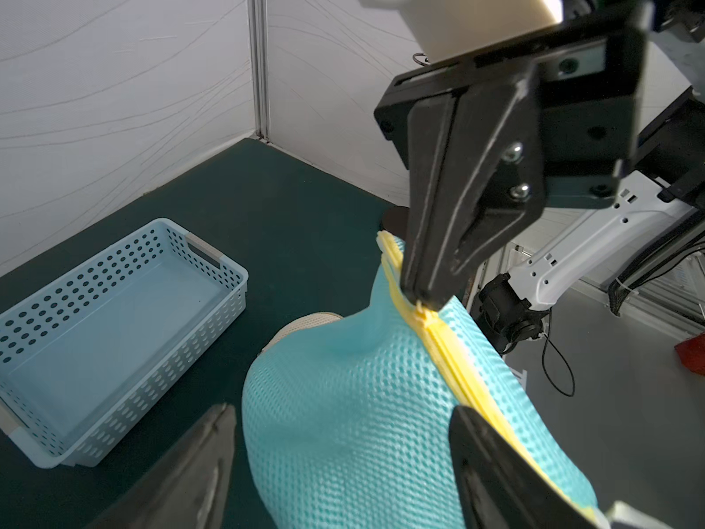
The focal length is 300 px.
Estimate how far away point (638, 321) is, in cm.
63.9
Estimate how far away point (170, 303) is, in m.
0.506
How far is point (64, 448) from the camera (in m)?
0.346
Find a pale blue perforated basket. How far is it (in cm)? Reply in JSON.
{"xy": [69, 366], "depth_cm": 42.4}
